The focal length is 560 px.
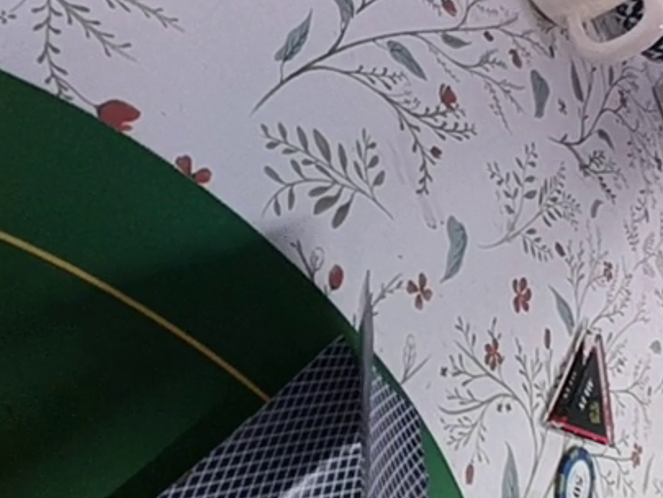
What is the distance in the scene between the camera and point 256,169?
16.2 centimetres

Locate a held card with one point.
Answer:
[364, 349]

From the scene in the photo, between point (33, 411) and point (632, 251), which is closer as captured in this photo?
point (33, 411)

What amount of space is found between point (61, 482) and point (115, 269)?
53 mm

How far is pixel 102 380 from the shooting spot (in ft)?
0.40

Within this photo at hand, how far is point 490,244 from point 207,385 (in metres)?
0.14

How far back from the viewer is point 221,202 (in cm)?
15.1

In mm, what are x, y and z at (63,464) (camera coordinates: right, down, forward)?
(-62, 49, 112)

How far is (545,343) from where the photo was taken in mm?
247

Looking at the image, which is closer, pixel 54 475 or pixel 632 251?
pixel 54 475

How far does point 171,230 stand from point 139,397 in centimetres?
4.3

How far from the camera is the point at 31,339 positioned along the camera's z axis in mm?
113

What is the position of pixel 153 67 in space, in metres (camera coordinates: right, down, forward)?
(-0.050, -0.050, 0.145)

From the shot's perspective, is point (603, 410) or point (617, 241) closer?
point (603, 410)

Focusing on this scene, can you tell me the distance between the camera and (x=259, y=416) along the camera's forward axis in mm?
139

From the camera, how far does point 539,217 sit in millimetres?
261

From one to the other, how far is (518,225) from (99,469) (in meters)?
0.20

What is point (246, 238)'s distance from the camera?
0.15 metres
